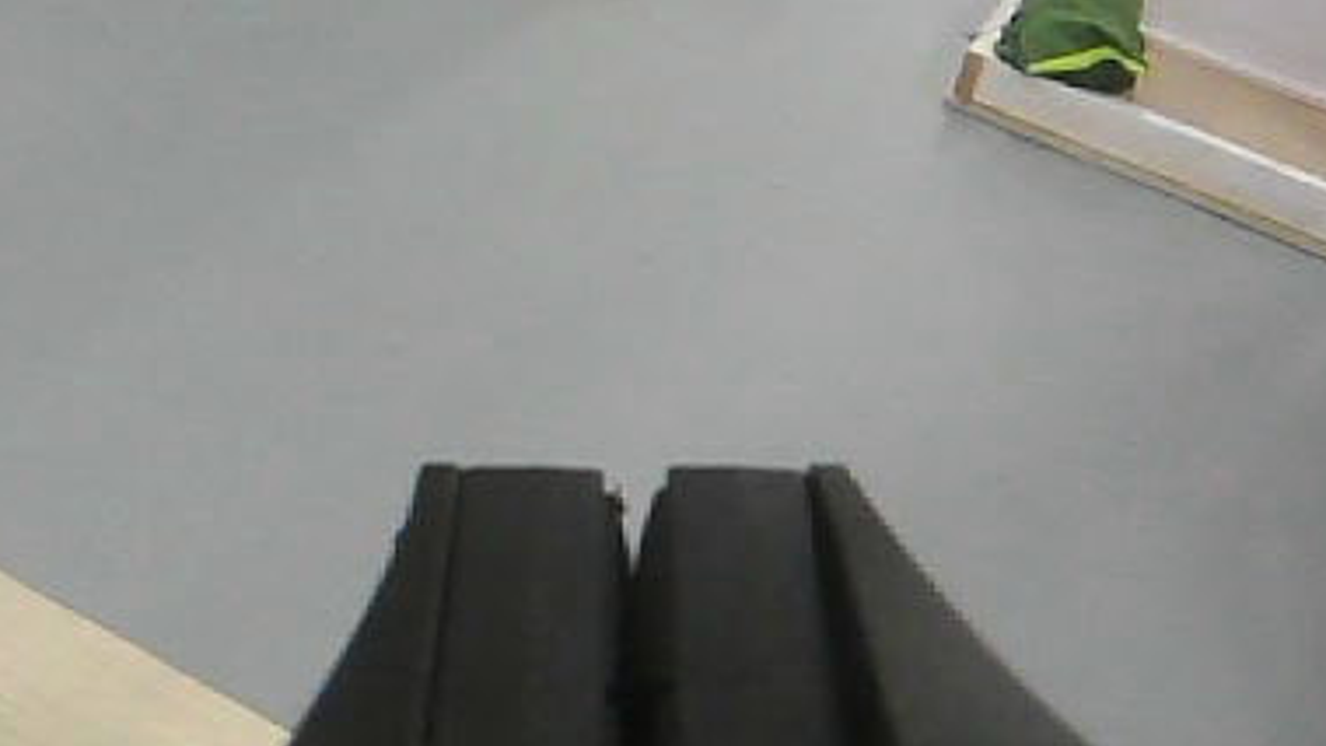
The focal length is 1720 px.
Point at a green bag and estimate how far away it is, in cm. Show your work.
Position in the image: (1072, 33)
Opposite edges: (1009, 21), (1138, 21)
Span in pixels = 1138 − 1009 = 129 px
Real span ≈ 19.8 cm
Depth = focal length × real span ÷ span in pixels = 1720 × 19.8 ÷ 129 = 264.0 cm
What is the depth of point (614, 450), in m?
1.737
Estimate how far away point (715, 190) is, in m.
2.241
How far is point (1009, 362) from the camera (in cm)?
204.9
